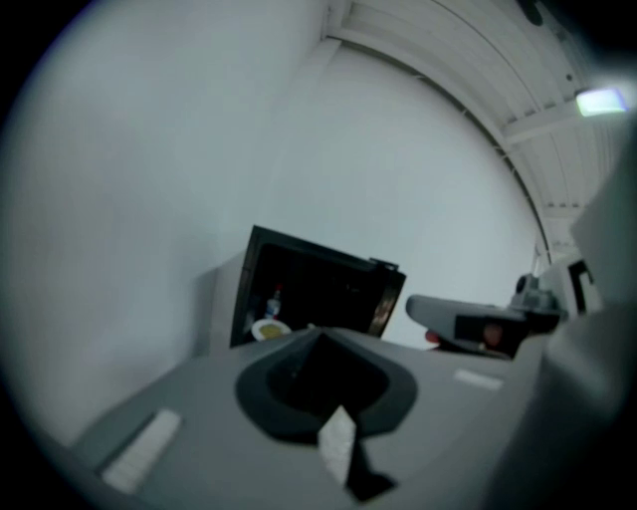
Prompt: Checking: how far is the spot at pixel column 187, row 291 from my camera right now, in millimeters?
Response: 497 mm from the camera.

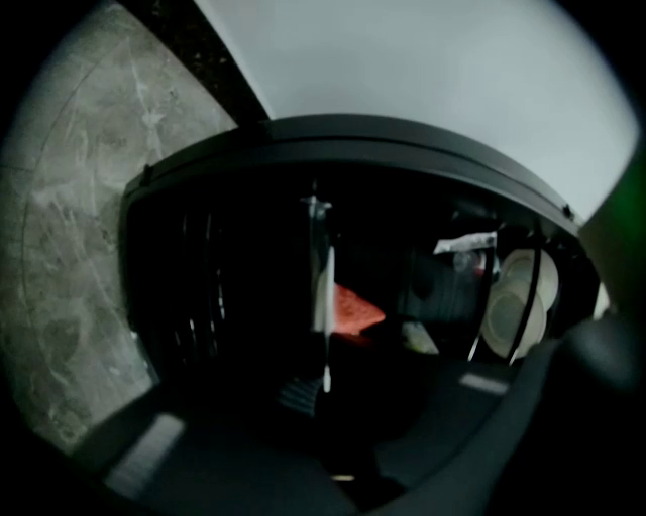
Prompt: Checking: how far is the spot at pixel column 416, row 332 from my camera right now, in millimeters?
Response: 320 mm from the camera.

